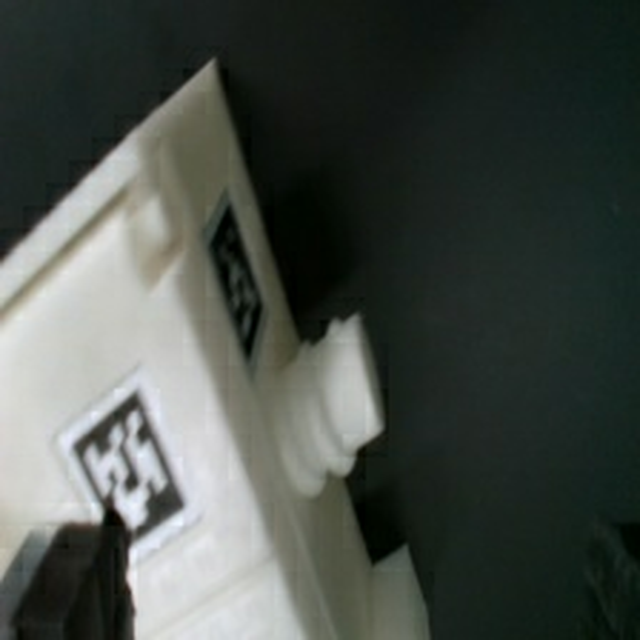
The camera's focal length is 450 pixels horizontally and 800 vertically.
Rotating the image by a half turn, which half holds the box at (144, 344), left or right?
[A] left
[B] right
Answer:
[B]
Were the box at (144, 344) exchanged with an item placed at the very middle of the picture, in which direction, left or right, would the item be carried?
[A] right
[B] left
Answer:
[B]
